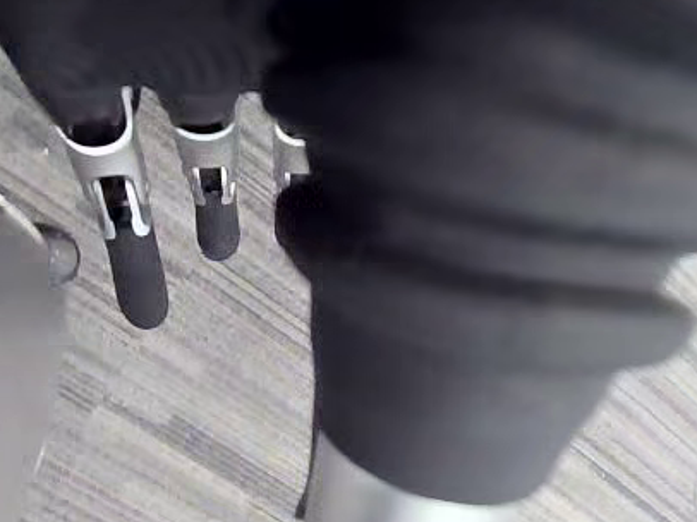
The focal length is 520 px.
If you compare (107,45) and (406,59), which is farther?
(107,45)

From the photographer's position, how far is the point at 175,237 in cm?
57.4

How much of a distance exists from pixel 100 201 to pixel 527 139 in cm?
11.7

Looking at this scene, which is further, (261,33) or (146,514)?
(146,514)

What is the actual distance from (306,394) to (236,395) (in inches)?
3.52

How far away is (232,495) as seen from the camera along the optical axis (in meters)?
0.590

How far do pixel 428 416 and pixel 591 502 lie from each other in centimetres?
88.2

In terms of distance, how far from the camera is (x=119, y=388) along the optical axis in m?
0.553

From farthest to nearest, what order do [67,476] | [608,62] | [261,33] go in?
[67,476] → [261,33] → [608,62]

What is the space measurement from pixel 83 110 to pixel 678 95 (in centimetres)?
10.0

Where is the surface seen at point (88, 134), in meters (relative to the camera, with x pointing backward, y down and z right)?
(-0.117, -0.029, -0.061)

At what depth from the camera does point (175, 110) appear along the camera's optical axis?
138 mm

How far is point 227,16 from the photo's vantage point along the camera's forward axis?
74mm

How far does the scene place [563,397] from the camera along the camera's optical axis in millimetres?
63

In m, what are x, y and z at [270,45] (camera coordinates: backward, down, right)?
(-0.072, -0.029, -0.011)

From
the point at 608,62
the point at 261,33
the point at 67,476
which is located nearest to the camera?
the point at 608,62

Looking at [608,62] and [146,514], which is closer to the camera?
[608,62]

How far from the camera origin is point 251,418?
60.2 centimetres

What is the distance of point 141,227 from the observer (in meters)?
0.151

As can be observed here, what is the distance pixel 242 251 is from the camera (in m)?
0.607

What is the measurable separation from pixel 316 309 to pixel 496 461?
0.092 ft

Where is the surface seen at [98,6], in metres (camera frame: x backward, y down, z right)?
(-0.075, -0.037, -0.036)

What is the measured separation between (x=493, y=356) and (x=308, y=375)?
0.594 metres
